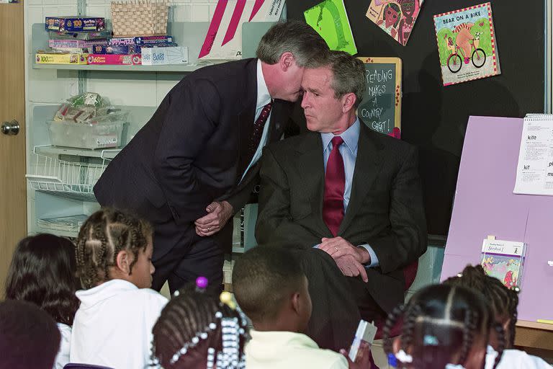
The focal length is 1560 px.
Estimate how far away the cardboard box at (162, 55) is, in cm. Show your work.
Edges: (140, 56), (188, 55)
Physical span ≈ 23.8 cm
Apparent span = √((188 − 140)² + (56 − 55)²) = 48 px
Distance from the camera = focal length × physical span ÷ apparent span = 1560 × 23.8 ÷ 48 = 773.5 cm
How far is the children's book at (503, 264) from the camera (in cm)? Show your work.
Edges: (516, 241), (509, 288)
Physical span ≈ 18.7 cm
Apparent span = √((516 − 509)² + (288 − 241)²) = 48 px
Distance from the camera = focal length × physical span ÷ apparent span = 1560 × 18.7 ÷ 48 = 607.8 cm
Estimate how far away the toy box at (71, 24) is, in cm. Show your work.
Edges: (44, 23), (105, 23)
Physical span ≈ 31.6 cm
Apparent span = 105 − 44 = 61 px
Distance from the camera = focal length × physical span ÷ apparent span = 1560 × 31.6 ÷ 61 = 808.1 cm
